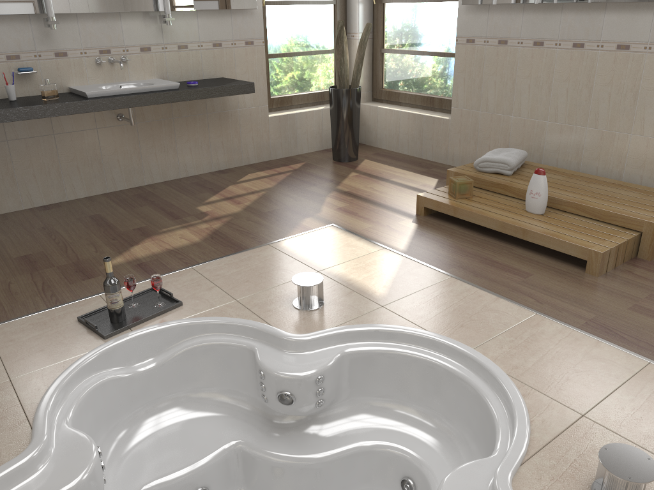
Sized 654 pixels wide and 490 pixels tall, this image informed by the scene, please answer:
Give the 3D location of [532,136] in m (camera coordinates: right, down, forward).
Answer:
(1.55, -0.82, 4.28)

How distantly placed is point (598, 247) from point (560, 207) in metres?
0.56

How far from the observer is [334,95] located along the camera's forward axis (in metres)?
4.93

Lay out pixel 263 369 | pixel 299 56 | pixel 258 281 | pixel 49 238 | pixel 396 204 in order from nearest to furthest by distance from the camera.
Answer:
1. pixel 263 369
2. pixel 258 281
3. pixel 49 238
4. pixel 396 204
5. pixel 299 56

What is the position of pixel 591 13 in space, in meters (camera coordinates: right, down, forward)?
(1.73, -1.52, 3.71)

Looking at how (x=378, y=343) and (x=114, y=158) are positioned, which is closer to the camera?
(x=378, y=343)

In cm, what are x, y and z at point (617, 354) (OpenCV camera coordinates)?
(117, 44, 228)

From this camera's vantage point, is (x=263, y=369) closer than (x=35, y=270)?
Yes

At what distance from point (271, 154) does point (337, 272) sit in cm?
251

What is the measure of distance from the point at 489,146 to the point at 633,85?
3.91 feet

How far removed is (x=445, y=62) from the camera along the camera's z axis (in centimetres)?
497

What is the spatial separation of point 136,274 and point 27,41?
1951mm

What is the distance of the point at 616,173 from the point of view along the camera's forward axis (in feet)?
12.6

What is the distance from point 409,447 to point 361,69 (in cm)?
342

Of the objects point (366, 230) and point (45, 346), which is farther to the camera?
point (366, 230)

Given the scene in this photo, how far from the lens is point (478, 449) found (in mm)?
2213

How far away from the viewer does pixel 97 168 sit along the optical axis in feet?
14.2

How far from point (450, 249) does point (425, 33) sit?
2.63 meters

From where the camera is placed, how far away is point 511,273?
9.75 feet

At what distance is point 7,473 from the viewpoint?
1.73 m

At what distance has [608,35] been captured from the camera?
144 inches

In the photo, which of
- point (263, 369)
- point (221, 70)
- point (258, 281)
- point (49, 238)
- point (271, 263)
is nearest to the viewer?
point (263, 369)

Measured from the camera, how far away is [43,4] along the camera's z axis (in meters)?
3.71
